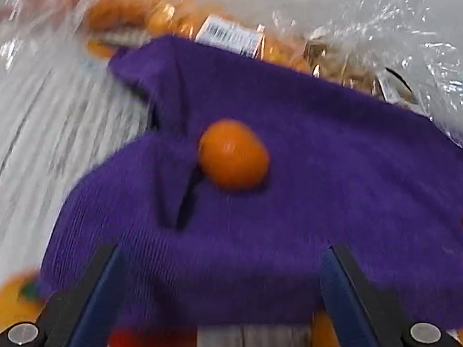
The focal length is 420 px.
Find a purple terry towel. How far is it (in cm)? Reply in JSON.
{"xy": [363, 172], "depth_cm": 31.2}
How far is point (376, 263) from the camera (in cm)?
22.8
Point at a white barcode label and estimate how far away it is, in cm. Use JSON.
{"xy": [217, 32], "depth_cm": 38.3}
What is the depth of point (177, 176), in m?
0.20
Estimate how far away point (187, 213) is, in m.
0.21
